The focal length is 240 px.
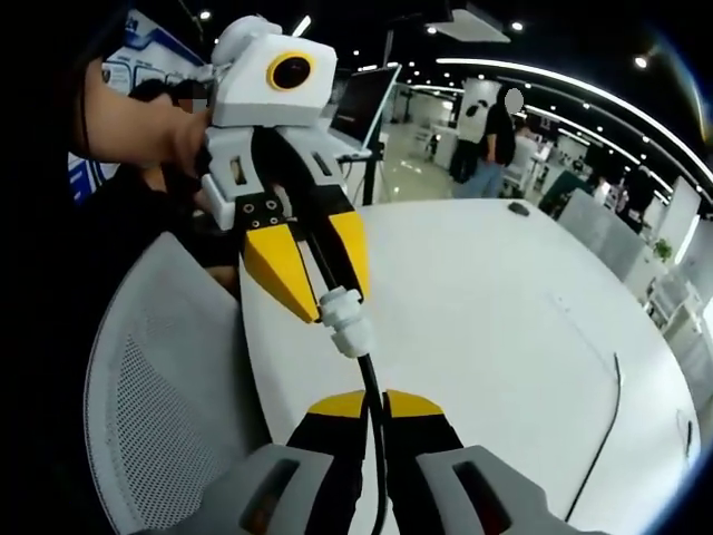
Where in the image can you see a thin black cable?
(373, 379)

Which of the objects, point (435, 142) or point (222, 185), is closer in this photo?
point (222, 185)

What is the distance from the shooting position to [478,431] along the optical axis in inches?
8.73

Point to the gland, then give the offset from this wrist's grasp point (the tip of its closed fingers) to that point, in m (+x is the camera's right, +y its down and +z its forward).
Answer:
(343, 315), offset (-0.014, -0.045, -0.022)

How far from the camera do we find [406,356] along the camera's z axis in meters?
0.303

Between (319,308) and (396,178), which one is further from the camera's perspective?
(396,178)

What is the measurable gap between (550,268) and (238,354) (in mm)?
742

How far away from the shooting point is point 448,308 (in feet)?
1.229

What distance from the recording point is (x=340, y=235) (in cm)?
12.2

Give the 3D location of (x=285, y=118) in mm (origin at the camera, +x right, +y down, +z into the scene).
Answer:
(-54, -104, 123)

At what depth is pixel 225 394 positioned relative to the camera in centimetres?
22.4

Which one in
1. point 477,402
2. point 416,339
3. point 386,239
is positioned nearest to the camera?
point 477,402

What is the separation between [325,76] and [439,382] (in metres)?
0.336

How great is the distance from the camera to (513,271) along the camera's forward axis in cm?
47.5

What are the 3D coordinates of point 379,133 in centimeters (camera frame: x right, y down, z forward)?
(3.6, -42.7, 60.6)

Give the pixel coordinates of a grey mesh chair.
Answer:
[156,401]

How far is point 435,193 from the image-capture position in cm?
287.2

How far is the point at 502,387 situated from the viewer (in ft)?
0.880

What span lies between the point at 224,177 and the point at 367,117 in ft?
1.704

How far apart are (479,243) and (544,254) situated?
0.820 feet
